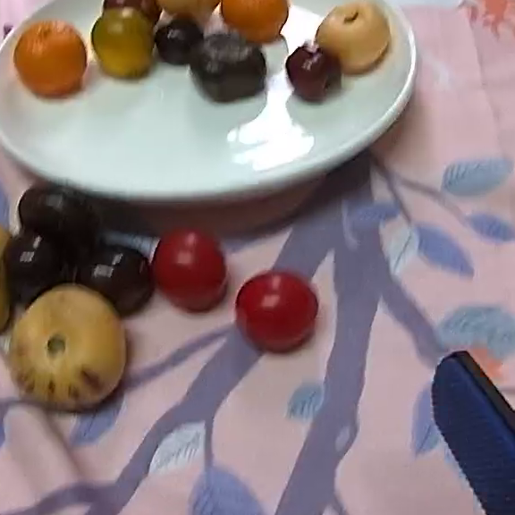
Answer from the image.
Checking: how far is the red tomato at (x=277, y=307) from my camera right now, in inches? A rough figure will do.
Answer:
I'd estimate 8 in.
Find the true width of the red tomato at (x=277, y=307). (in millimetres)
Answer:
Approximately 31 mm.
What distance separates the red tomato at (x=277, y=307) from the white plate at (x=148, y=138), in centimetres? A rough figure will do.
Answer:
About 13 cm apart.
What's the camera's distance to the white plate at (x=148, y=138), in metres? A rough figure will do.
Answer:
Its depth is about 0.30 m.
